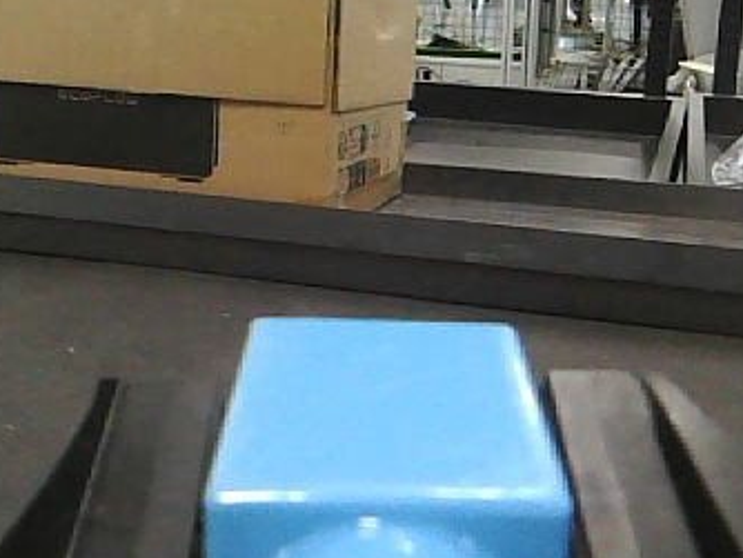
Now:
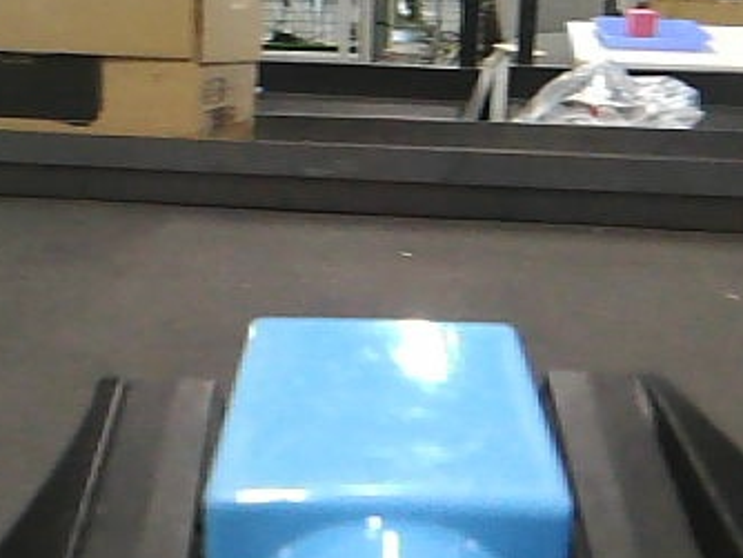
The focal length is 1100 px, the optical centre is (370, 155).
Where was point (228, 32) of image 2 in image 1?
[371, 68]
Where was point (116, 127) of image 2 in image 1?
[234, 187]
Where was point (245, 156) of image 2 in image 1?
[389, 233]
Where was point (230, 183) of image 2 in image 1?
[365, 260]
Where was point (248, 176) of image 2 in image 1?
[387, 253]
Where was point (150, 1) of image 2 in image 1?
[276, 33]
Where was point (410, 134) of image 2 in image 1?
[590, 197]
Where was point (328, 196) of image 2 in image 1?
[486, 284]
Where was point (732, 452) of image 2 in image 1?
on the gripper
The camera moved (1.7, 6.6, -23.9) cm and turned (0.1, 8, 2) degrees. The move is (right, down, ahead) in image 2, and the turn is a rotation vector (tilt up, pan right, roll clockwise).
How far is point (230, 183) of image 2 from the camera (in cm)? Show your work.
Same point in image 1: (365, 260)
Lens distortion: small
With the camera's turn undone = (365, 260) rotated by (-0.1, -8, -2) degrees = (214, 266)
Disparity in y = 266 − 183 = 83 px
Pixels from centre = 266 − 155 = 111 px
Depth = (focal length × move down − pixels from centre × move ahead) / disparity = (1100 × 6.6 − 111 × (-23.9)) / 83 = (7260 − (-2652.9)) / 83 = 9912.9 / 83 = 119.4 cm
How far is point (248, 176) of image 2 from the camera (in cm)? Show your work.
Same point in image 1: (387, 253)
Lens distortion: small
With the camera's turn undone = (387, 253) rotated by (-0.1, -8, -2) degrees = (236, 258)
Disparity in y = 258 − 176 = 82 px
Pixels from centre = 258 − 155 = 103 px
Depth = (focal length × move down − pixels from centre × move ahead) / disparity = (1100 × 6.6 − 103 × (-23.9)) / 82 = (7260 − (-2461.7)) / 82 = 9721.7 / 82 = 118.6 cm
